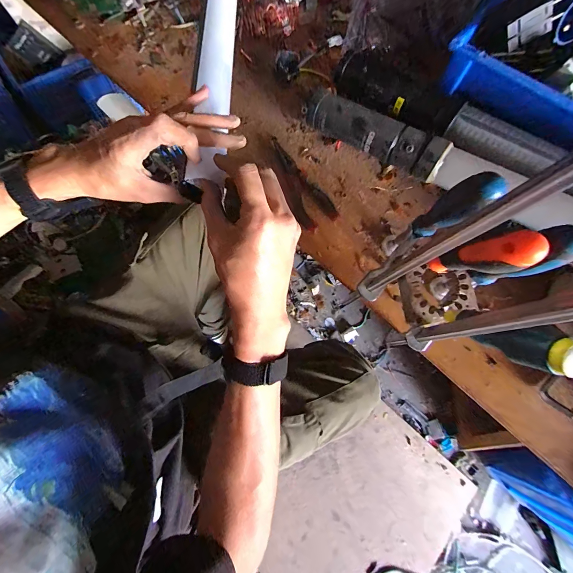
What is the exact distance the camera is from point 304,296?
1.15m

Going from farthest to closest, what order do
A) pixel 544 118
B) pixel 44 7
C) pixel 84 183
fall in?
pixel 44 7
pixel 544 118
pixel 84 183

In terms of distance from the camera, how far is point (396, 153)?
1.284 feet

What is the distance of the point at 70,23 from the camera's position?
0.50 metres

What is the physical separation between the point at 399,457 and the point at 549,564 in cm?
62.3

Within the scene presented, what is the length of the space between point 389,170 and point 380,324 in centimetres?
78.6

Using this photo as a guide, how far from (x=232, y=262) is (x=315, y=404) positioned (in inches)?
13.99

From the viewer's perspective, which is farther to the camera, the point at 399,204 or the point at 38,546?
the point at 399,204

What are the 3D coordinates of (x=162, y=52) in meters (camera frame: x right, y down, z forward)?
(-0.213, -0.401, 0.483)

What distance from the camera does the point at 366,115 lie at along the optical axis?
0.40 meters

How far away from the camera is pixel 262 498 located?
29.0 centimetres

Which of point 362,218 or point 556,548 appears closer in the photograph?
point 362,218

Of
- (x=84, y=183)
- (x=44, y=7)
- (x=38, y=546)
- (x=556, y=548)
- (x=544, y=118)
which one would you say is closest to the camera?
(x=38, y=546)

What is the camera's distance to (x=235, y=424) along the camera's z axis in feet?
0.93

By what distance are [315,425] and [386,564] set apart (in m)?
0.79

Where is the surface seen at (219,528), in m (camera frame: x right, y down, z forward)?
(-0.060, 0.211, 0.277)

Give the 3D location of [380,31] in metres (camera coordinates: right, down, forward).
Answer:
(0.149, -0.409, 0.469)

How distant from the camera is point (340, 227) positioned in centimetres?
42.3

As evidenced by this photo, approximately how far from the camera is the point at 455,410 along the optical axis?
103.6cm

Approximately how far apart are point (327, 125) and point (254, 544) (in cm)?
49.5

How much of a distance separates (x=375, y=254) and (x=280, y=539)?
95.6cm

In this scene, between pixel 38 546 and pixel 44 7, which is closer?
pixel 38 546

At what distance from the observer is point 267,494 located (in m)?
0.29
